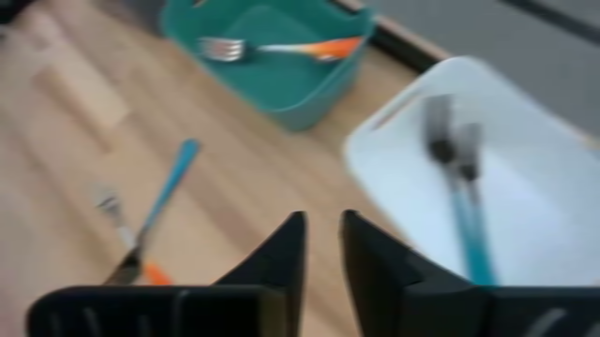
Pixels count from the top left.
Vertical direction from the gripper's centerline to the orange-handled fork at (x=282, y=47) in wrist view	up
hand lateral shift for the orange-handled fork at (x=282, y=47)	left 2.8cm
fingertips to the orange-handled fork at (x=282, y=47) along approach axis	27.3cm
